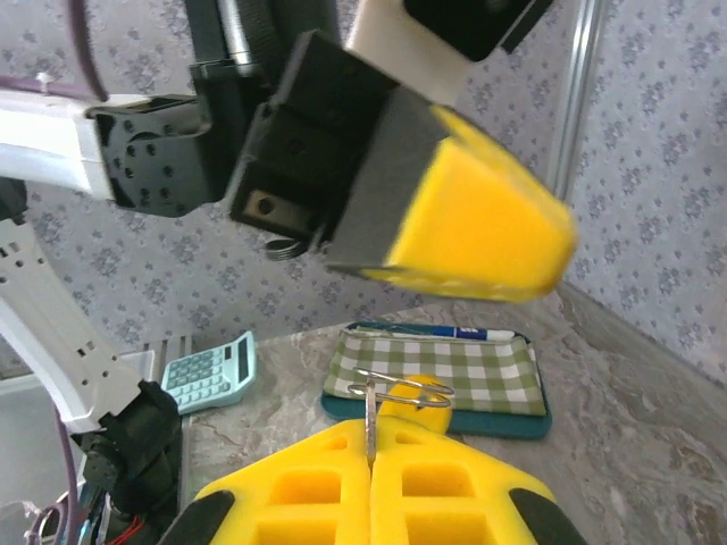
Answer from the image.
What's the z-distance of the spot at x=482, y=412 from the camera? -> Around 588mm.
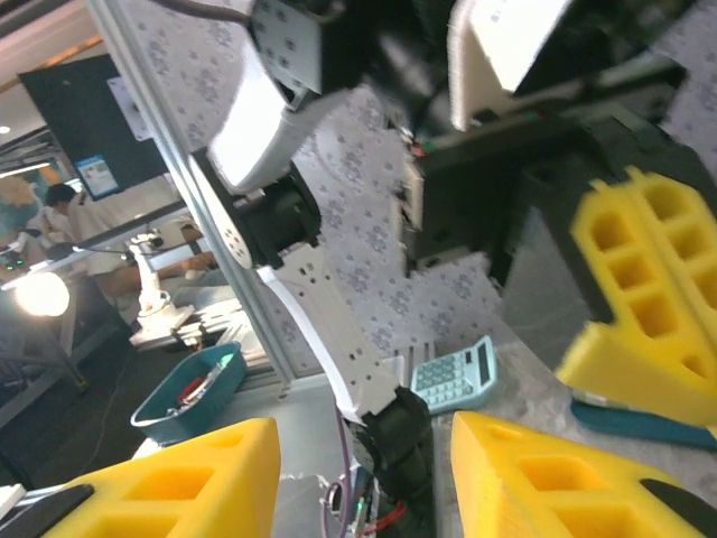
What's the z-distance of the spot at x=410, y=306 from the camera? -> Around 802mm.
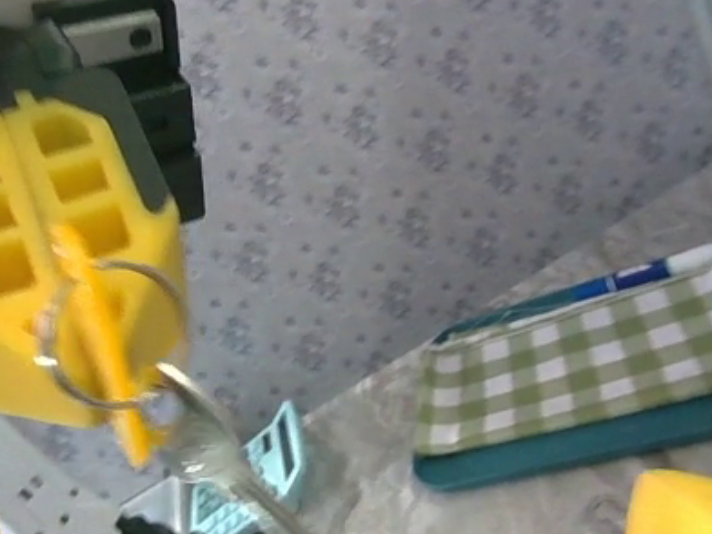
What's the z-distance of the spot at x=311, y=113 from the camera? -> Around 733mm.
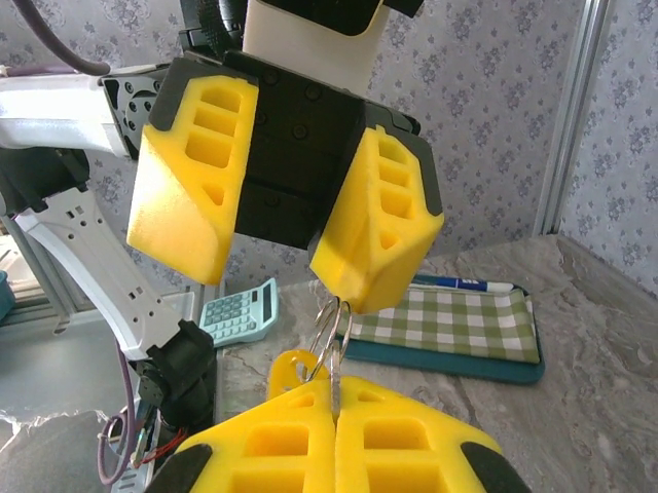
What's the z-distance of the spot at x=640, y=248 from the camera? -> Around 706mm.
